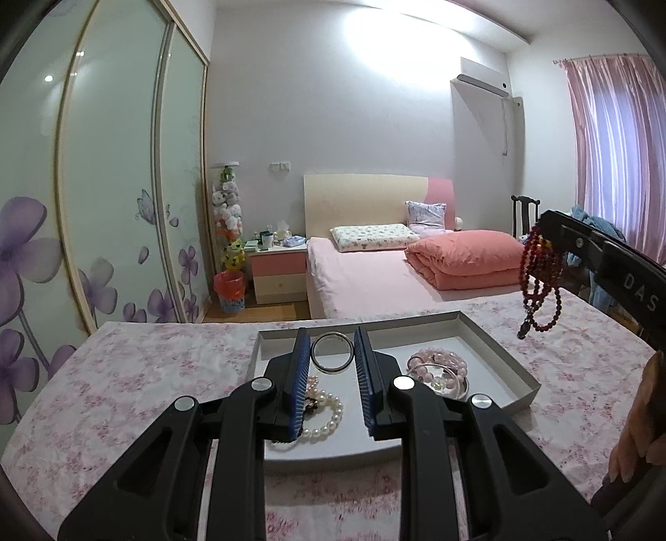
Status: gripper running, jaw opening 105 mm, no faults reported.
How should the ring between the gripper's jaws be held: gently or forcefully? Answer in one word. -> Gently
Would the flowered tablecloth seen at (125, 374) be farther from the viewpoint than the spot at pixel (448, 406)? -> Yes
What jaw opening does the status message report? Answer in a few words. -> 105 mm
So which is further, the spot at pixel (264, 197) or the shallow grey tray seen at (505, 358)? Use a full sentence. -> As for the spot at pixel (264, 197) and the shallow grey tray seen at (505, 358), the farther away is the spot at pixel (264, 197).
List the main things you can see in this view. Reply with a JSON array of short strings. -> ["bed", "pillows", "folded quilt", "bedside cabinet", "sliding wardrobe doors", "air conditioner", "curtain", "chair", "bin", "stuffed toys", "tray", "ring", "pearl bracelet", "beads", "patterned cloth", "gripper"]
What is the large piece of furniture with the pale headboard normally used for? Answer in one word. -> Sleeping
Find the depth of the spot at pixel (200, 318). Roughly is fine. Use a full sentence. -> The z-distance from the camera to the spot at pixel (200, 318) is 179 centimetres.
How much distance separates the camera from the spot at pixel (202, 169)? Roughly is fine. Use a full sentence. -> The z-distance from the camera to the spot at pixel (202, 169) is 190 centimetres.
